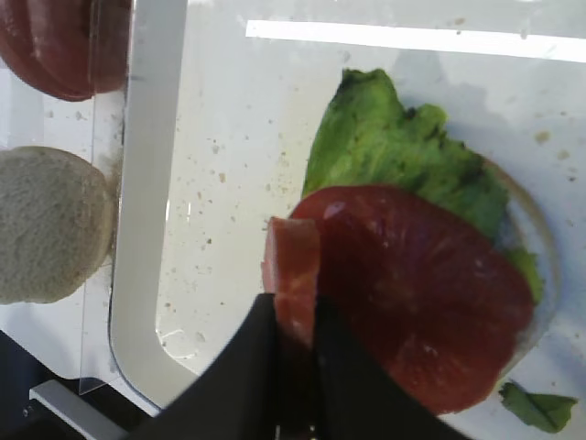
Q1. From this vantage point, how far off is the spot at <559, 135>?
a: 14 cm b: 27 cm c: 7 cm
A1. a

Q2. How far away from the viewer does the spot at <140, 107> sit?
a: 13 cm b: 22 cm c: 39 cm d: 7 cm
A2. b

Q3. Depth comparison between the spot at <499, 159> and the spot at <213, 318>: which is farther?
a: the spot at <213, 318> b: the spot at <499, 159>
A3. a

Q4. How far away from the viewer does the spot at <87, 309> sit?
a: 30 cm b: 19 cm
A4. a

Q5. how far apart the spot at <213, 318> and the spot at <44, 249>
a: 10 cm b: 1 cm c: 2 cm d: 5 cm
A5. a

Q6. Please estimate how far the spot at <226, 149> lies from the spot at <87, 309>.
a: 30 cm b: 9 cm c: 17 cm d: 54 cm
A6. c

